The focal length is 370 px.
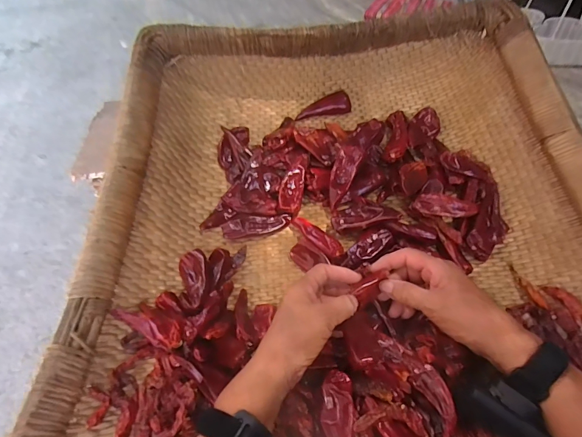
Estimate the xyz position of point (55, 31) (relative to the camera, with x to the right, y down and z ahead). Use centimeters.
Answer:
(-141.9, -112.5, 221.3)

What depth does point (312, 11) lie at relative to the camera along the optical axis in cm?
211.8

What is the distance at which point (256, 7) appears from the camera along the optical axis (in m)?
2.192

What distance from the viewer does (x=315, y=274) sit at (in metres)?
0.375

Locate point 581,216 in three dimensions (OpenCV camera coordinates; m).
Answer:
(0.329, -0.002, 0.417)

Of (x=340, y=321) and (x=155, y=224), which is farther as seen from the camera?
(x=155, y=224)

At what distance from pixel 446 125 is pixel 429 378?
0.385 meters

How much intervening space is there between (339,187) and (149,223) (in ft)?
0.829

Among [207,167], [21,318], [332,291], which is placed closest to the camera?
[332,291]

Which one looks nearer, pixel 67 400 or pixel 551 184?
pixel 67 400

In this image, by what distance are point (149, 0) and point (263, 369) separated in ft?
9.187

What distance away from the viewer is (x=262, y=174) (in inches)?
20.75

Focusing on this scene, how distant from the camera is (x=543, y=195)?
1.493 feet

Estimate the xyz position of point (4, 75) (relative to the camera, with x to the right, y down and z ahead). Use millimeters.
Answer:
(-1431, -715, 1838)

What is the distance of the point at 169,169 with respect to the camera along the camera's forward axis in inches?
20.31

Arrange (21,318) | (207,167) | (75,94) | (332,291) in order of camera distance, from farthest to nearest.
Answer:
(75,94), (21,318), (207,167), (332,291)

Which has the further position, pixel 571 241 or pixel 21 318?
pixel 21 318

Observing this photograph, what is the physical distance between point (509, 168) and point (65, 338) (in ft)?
1.836

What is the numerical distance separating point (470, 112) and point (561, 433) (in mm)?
419

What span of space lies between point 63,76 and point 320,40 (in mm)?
1753

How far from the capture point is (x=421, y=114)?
56.4 cm

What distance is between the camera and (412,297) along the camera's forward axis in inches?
14.29

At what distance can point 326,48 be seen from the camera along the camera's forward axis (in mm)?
555
